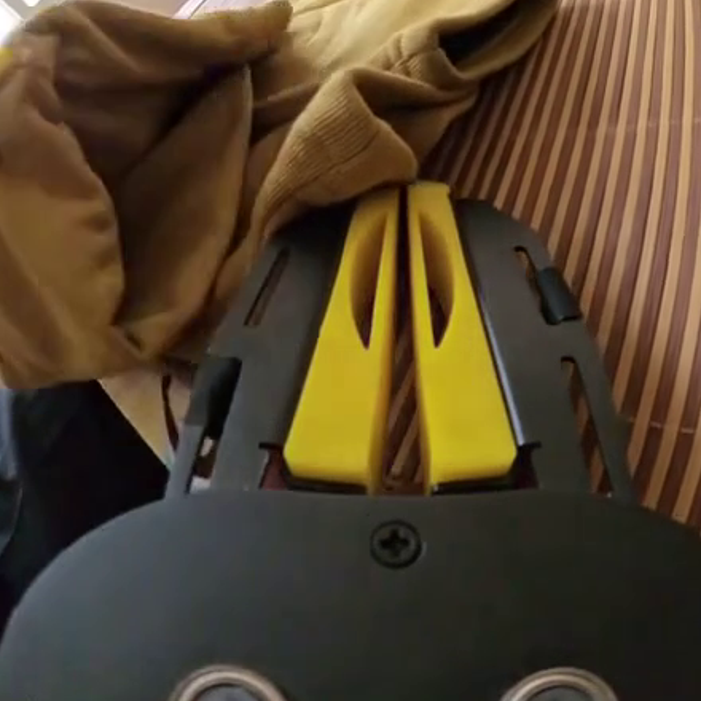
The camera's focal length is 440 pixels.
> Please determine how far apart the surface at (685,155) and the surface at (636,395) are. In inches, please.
2.9 inches
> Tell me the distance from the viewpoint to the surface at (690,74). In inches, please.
4.0 inches
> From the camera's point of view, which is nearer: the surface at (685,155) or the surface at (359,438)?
the surface at (359,438)
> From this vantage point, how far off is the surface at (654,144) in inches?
4.2 inches
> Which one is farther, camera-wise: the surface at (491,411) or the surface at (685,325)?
the surface at (685,325)
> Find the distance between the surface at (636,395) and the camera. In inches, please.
3.8 inches
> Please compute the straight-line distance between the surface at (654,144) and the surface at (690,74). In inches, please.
1.4 inches
